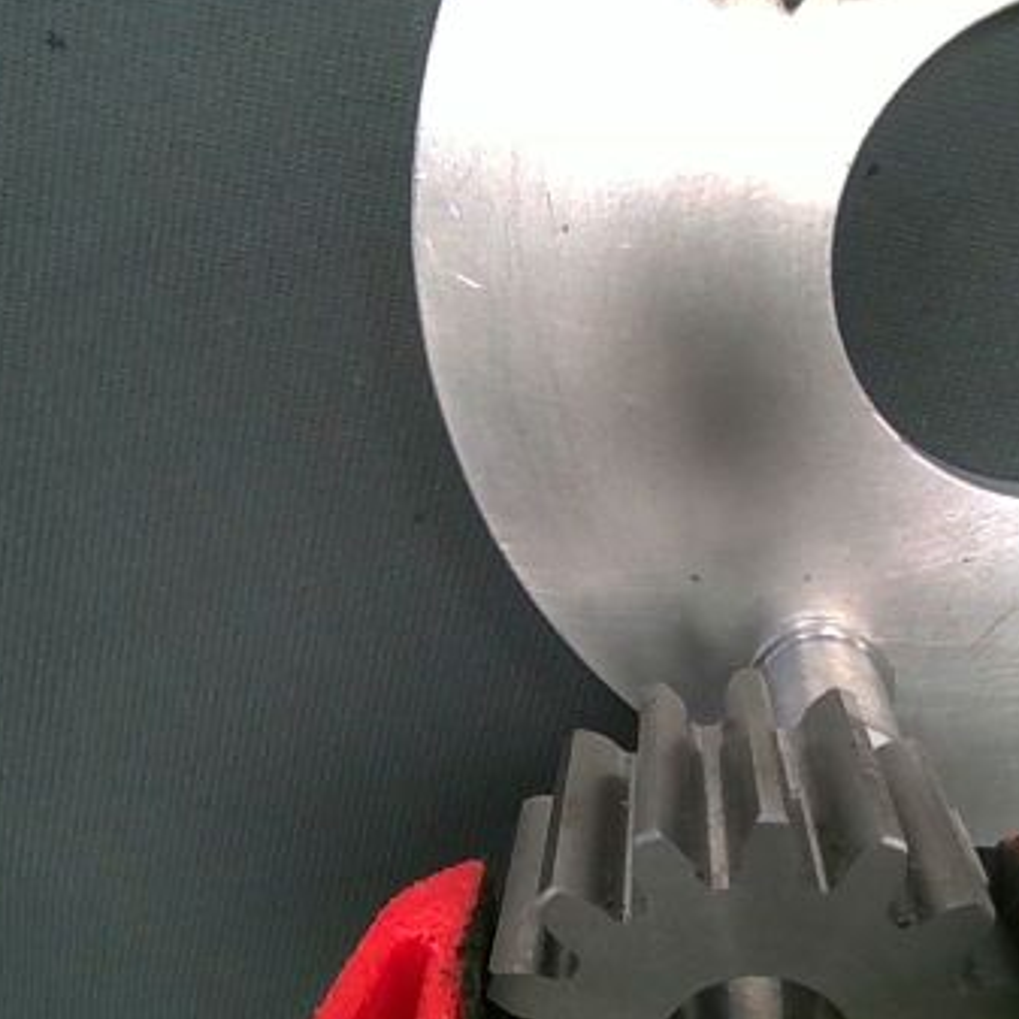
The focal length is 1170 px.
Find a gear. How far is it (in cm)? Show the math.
Position in the image: (748, 941)
Endpoints: (491, 966), (1014, 966)
Size in pixels = 1014 - 491 = 523 px
Real size ~ 3.8 cm
Distance = focal length * real size / size in pixels = 1170 * 3.8 / 523 = 8.5 cm
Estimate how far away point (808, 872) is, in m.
0.082
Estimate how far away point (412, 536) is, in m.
0.139
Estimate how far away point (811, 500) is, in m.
0.129
